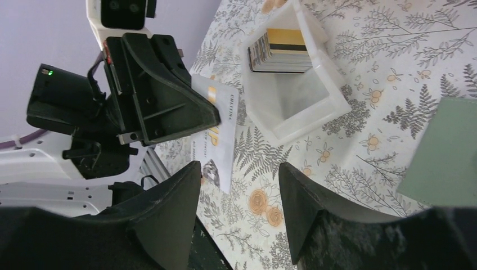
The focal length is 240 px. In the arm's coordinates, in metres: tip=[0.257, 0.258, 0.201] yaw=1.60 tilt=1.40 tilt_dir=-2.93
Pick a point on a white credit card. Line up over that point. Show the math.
White credit card: at (219, 132)
Going straight down, the gripper lands at: (369, 205)
Offset right in the image ≈ -0.025 m
Offset up in the image ≈ 0.035 m
Image right, in the arm's axes = (cos(yaw), sin(yaw)) = (cos(1.60), sin(1.60)) = (-0.029, 1.000)
Image up, in the arm's axes = (-sin(yaw), cos(yaw)) = (-1.000, -0.029)
Move = offset right × image right + offset up × image up = -0.025 × (-0.029, 1.000) + 0.035 × (-1.000, -0.029) = (-0.034, -0.026) m
Goal = tip + move = (0.257, 0.258) + (-0.034, -0.026) = (0.223, 0.232) m
Distance to move = √((-0.034)² + (-0.026)²) = 0.043 m
Lined up before the move (within 0.02 m)? 0.043 ≥ 0.02, so no
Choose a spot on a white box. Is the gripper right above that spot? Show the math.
White box: at (306, 121)
Going straight down, the gripper lands at: (369, 205)
Offset right in the image ≈ -0.040 m
Offset up in the image ≈ 0.108 m
Image right, in the arm's axes = (cos(yaw), sin(yaw)) = (cos(1.60), sin(1.60)) = (-0.029, 1.000)
Image up, in the arm's axes = (-sin(yaw), cos(yaw)) = (-1.000, -0.029)
Move = offset right × image right + offset up × image up = -0.040 × (-0.029, 1.000) + 0.108 × (-1.000, -0.029) = (-0.107, -0.043) m
Goal = tip + move = (0.257, 0.258) + (-0.107, -0.043) = (0.150, 0.215) m
Distance to move = √((-0.107)² + (-0.043)²) = 0.115 m
Lined up (within 0.02 m)? 0.115 ≥ 0.02, so no
